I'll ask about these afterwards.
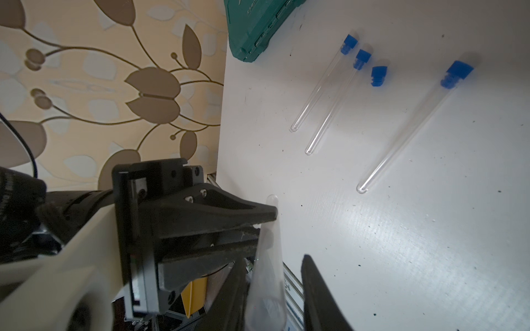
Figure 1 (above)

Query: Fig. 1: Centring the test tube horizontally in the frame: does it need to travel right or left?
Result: left
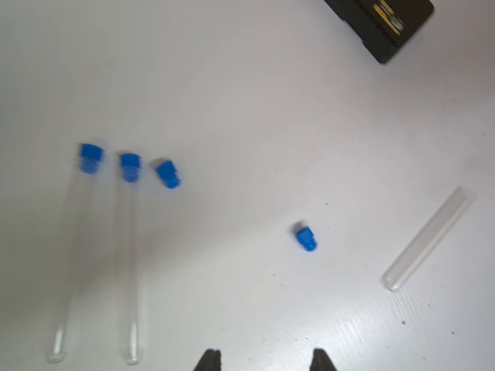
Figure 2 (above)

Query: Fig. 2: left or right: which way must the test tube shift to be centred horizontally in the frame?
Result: right
